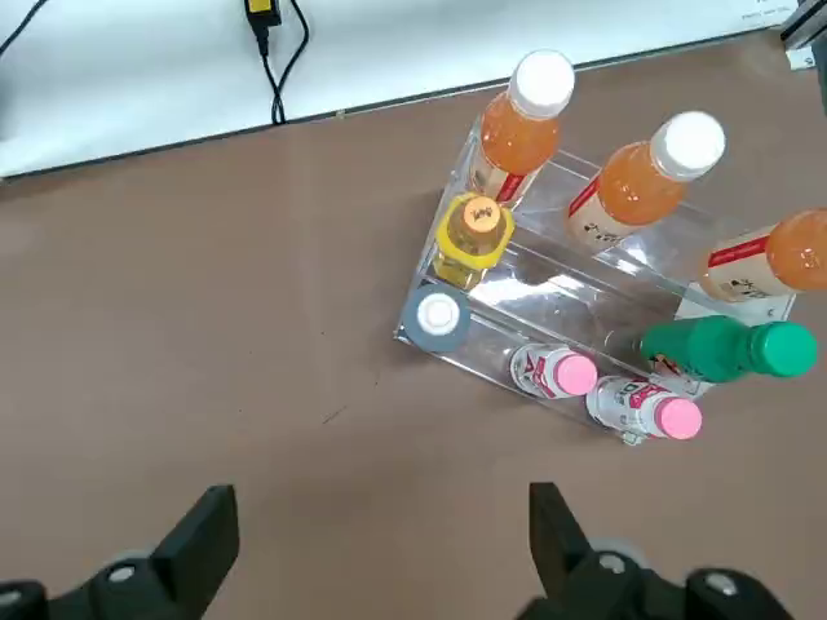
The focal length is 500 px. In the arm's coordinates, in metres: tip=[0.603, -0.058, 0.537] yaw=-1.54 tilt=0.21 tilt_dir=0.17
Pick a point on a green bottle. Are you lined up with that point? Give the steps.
Green bottle: pixel (713, 349)
Spot straight below the gripper: (422, 387)
Offset right in the image ≈ 0.272 m
Offset up in the image ≈ 0.047 m
Image right, in the arm's axes = (cos(yaw), sin(yaw)) = (cos(-1.54), sin(-1.54)) = (0.031, -1.000)
Image up, in the arm's axes = (-sin(yaw), cos(yaw)) = (1.000, 0.031)
Move = offset right × image right + offset up × image up = 0.272 × (0.031, -1.000) + 0.047 × (1.000, 0.031) = (0.055, -0.271) m
New position = tip + move = (0.603, -0.058) + (0.055, -0.271) = (0.658, -0.329) m
Distance to move = √(0.055² + (-0.271)²) = 0.277 m
Lined up (within 0.02 m)? 0.277 ≥ 0.02, so no
